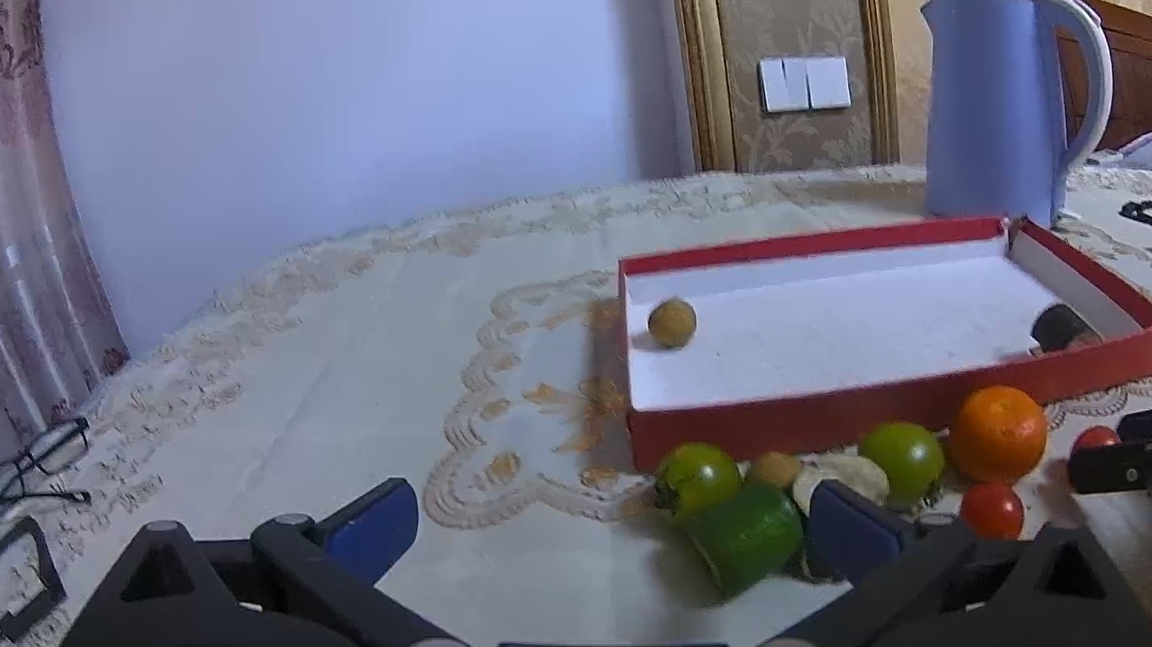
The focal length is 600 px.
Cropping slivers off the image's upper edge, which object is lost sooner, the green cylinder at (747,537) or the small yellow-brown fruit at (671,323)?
The small yellow-brown fruit
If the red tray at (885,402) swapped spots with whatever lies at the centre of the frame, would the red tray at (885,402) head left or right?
Left
